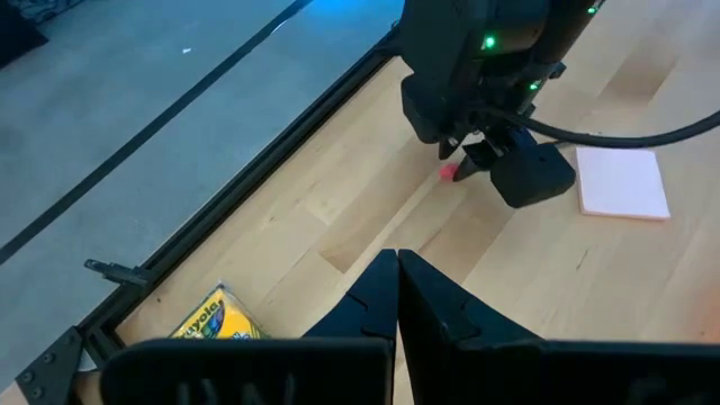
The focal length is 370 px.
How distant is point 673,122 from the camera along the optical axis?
0.396 m

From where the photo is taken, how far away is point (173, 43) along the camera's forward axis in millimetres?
1866

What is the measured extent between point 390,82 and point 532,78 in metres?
0.233

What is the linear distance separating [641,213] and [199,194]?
138.3 cm

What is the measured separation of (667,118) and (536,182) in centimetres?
25.3

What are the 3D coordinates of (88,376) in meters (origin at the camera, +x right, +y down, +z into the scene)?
(-0.257, 0.159, 0.337)

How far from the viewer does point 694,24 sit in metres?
0.453

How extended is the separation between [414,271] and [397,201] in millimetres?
307

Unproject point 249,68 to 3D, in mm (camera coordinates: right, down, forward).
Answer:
(-540, -654, 1718)

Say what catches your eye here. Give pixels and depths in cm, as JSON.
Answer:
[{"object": "yellow crayon box", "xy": [214, 322], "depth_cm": 32.5}]

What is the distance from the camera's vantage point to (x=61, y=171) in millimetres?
1540

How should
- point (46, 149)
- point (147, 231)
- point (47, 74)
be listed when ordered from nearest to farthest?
point (147, 231) < point (46, 149) < point (47, 74)

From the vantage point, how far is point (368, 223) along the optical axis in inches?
15.15

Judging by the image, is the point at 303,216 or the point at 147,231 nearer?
the point at 303,216

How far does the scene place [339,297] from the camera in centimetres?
35.4

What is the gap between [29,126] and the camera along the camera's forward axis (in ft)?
5.559

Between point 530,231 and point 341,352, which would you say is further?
point 530,231

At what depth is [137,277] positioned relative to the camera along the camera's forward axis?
0.355 meters
